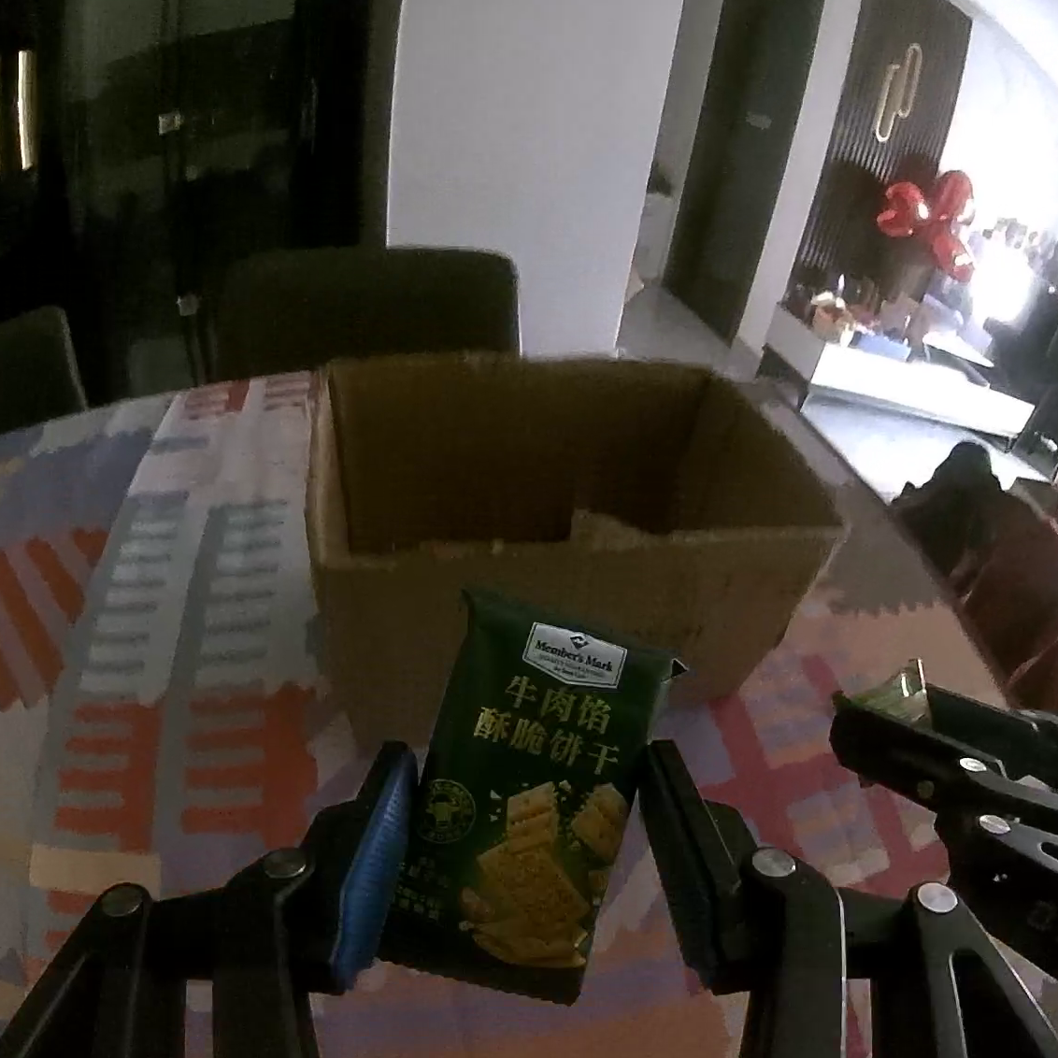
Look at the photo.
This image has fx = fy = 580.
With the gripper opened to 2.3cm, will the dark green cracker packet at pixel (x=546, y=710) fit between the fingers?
Nope
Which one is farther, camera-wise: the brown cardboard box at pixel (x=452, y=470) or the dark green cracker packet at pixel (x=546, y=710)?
The brown cardboard box
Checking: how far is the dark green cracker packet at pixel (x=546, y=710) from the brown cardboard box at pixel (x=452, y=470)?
25.1cm
